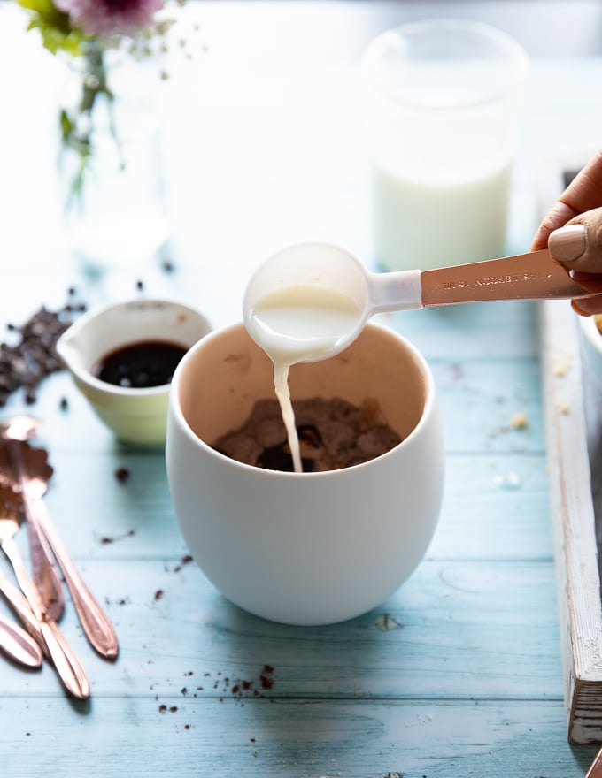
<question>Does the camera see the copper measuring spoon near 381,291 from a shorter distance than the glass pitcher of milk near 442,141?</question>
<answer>Yes</answer>
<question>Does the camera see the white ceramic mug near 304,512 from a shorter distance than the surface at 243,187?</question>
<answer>Yes</answer>
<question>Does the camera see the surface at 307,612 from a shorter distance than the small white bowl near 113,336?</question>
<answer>Yes</answer>
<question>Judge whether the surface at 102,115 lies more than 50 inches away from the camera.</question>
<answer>No</answer>
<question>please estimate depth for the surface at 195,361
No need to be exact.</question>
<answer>Approx. 56 centimetres</answer>
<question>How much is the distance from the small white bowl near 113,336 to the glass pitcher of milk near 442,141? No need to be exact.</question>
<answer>Approx. 18 centimetres</answer>
